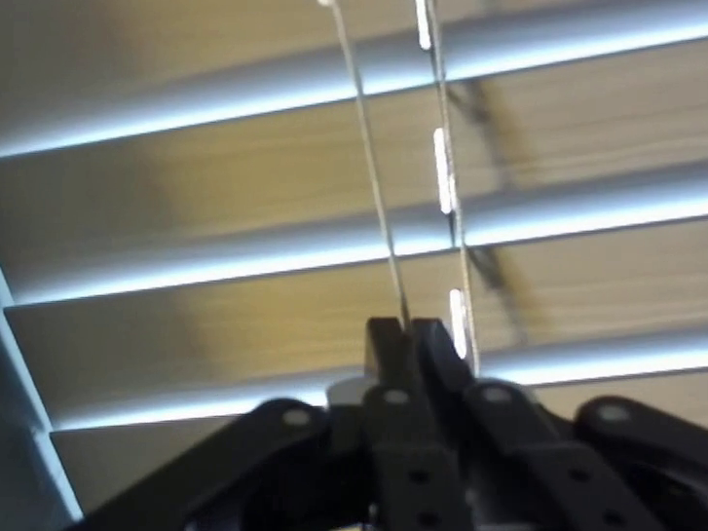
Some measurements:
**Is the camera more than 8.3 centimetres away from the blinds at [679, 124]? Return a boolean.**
True

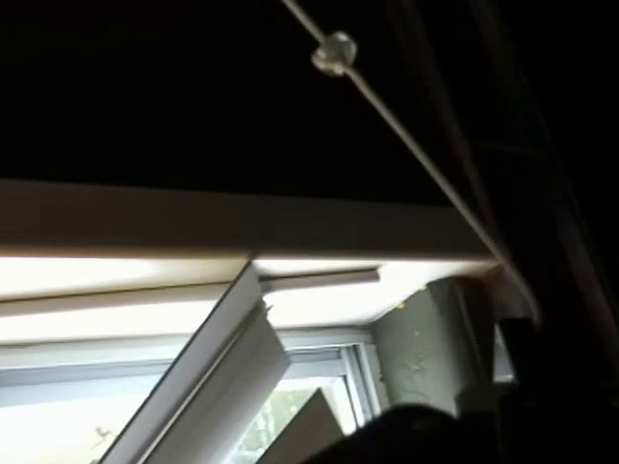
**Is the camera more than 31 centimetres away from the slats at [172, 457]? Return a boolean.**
True

